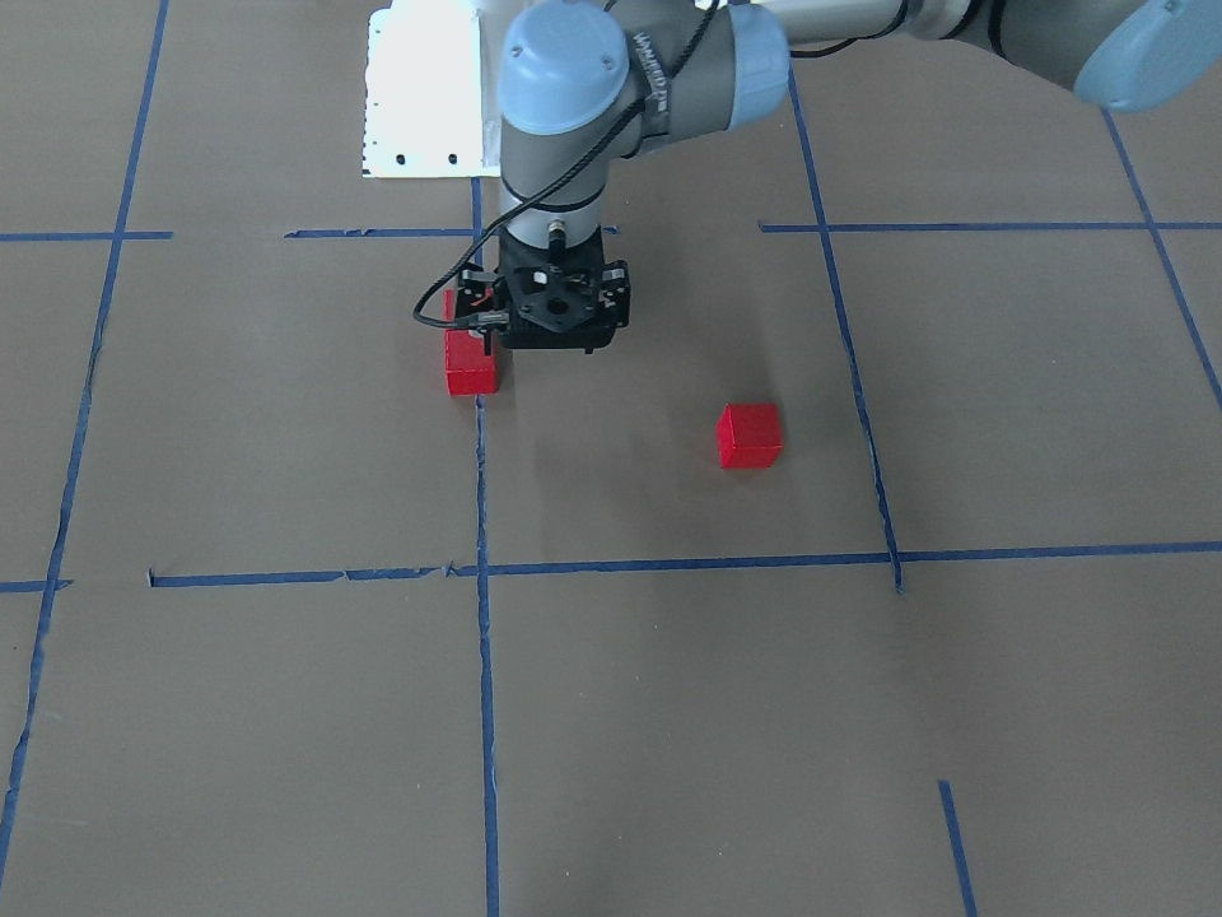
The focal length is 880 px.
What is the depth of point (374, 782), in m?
0.753
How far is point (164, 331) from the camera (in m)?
0.925
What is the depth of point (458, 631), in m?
0.812
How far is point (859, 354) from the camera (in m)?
0.956
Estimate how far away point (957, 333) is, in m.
0.971
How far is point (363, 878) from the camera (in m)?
0.723
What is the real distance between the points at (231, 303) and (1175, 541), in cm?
99.9
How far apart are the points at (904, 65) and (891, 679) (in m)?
0.793
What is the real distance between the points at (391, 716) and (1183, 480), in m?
0.829
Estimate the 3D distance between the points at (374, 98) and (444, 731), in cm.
73.7
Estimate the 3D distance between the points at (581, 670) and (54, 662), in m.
0.471
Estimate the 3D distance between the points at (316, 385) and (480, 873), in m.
0.493
